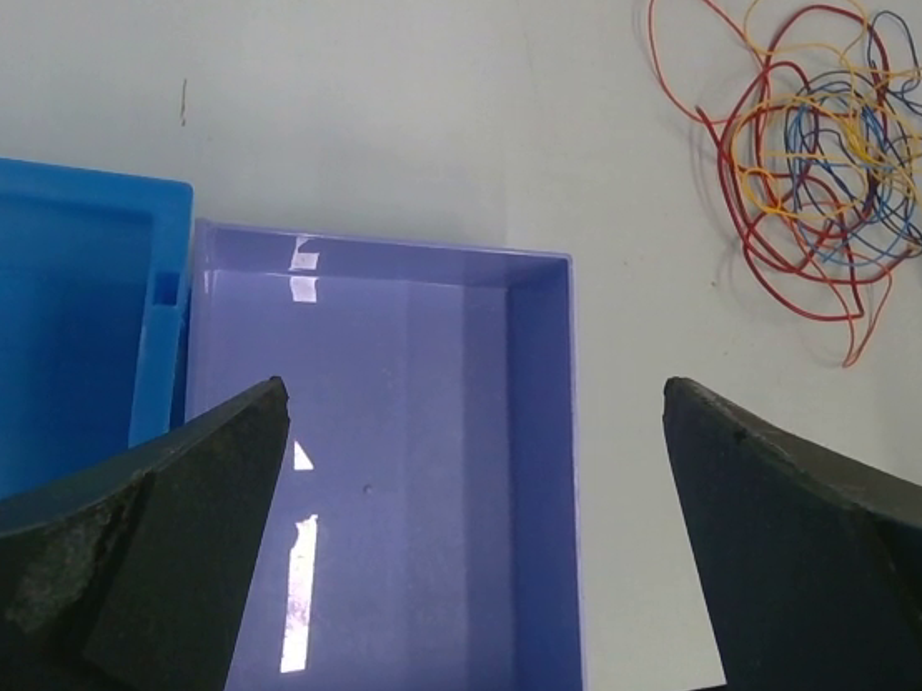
From the camera's view, is the purple bin at (416, 576) to the right of my hand?
no

Say right or left: where is the blue bin at (65, 288) relative to the gripper jaws in the photo?
left

Would moving the gripper ahead by 10 millimeters carry its fingertips past the purple bin at (416, 576)?
no

